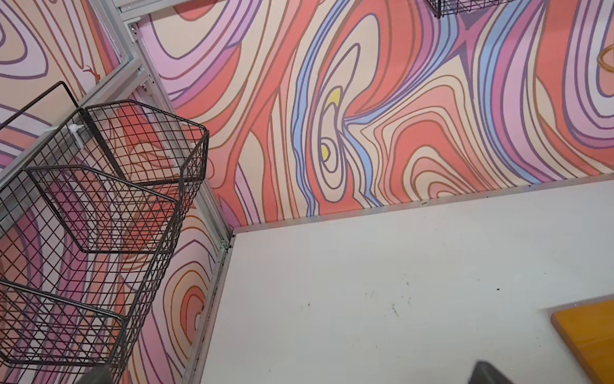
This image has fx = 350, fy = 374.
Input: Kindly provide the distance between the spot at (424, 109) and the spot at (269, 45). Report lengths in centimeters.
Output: 29.2 cm.
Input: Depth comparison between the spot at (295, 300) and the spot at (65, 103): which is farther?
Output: The spot at (295, 300).
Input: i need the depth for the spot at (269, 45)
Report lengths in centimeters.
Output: 57.5 cm.
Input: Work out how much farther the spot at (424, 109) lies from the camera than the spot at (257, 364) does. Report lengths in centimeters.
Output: 9.6 cm.
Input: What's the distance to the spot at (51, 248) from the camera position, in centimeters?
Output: 37.8 cm.
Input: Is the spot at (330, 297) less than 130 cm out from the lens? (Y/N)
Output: Y.
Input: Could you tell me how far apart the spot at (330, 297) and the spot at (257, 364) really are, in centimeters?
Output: 15.6 cm.
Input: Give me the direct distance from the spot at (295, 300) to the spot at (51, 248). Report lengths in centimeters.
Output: 37.8 cm.
